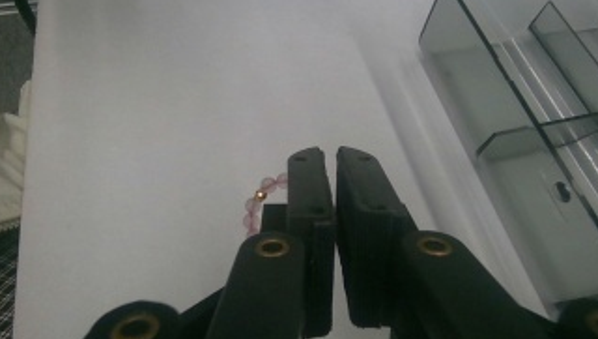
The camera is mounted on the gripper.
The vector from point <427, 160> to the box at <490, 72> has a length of 4.5cm.
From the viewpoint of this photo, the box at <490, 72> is 14.3cm away.
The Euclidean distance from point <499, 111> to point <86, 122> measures 16.0cm.
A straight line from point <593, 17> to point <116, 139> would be 23.6cm long.
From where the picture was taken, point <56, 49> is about 18.0cm away.
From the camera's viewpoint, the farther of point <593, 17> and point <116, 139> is point <593, 17>.
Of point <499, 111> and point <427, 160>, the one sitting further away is point <427, 160>.
